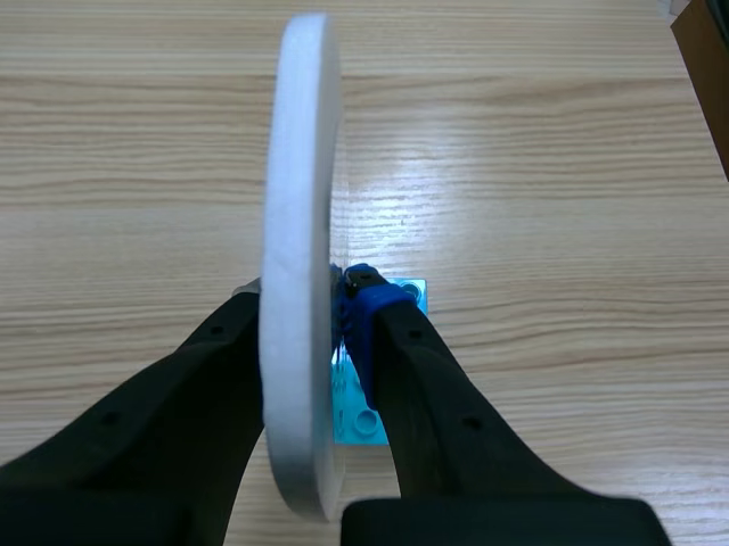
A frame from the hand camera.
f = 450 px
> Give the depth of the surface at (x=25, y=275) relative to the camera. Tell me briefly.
20 centimeters.
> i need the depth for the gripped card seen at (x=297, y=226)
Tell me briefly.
Approximately 7 centimeters.
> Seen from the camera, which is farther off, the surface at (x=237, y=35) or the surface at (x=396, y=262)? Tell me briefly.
That's the surface at (x=237, y=35).
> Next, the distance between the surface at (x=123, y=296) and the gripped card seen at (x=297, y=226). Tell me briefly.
My estimate is 17 centimeters.
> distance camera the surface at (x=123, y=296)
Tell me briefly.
I'd estimate 20 centimeters.
